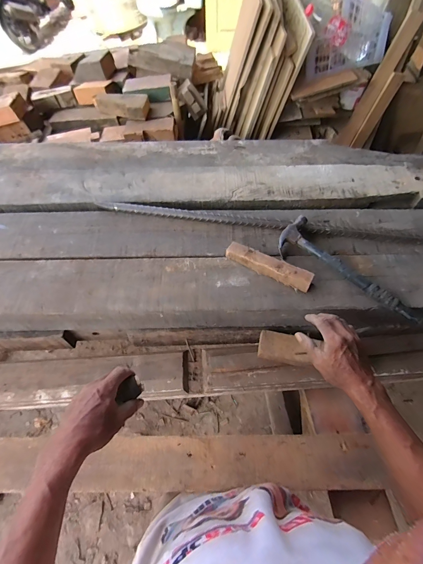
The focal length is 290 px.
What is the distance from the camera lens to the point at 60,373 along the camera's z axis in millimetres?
661

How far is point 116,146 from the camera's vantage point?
37.24 inches

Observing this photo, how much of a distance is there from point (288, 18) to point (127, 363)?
1.436 meters

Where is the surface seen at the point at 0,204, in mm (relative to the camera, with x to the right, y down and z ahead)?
(-577, -213, 793)

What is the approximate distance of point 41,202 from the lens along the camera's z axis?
0.791 m

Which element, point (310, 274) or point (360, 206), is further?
point (360, 206)

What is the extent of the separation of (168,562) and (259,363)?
429 millimetres

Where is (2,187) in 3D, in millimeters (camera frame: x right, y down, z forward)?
(-590, -267, 817)

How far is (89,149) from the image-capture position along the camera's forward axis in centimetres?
93.6

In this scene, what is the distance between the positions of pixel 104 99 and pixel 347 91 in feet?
3.456

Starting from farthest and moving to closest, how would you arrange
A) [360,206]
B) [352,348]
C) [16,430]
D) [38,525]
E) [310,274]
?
[16,430] > [360,206] > [310,274] > [352,348] > [38,525]

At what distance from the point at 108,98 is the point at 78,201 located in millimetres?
684

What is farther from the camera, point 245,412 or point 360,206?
point 245,412

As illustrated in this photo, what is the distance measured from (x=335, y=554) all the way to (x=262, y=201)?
711 millimetres

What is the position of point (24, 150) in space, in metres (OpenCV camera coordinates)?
(-0.595, -0.419, 0.923)

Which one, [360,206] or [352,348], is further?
[360,206]

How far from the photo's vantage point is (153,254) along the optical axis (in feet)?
2.303

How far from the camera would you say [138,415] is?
133.3 cm

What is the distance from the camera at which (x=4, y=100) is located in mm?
1166

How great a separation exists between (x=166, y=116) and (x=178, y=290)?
3.133ft

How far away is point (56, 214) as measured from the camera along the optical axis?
0.767m

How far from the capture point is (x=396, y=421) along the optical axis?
443 mm

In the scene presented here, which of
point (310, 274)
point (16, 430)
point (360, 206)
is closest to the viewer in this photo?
point (310, 274)
